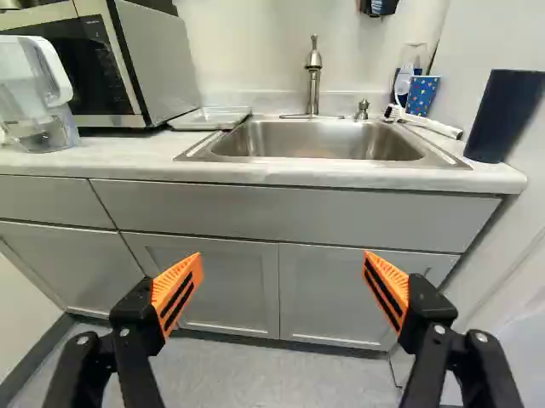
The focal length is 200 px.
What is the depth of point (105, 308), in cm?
86.7
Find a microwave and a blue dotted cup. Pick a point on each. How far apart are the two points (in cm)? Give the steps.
Microwave: pixel (123, 50), depth: about 49.2 cm
Blue dotted cup: pixel (424, 85), depth: about 65.3 cm
Difference across the image: about 86.1 cm
Depth difference = 65.3 - 49.2 = 16.1 cm
Total distance = sqrt(difference across the image^2 + depth difference^2) = sqrt(86.1^2 + 16.1^2) = 87.6 cm
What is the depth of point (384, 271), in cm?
14.5
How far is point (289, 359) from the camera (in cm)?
85.0
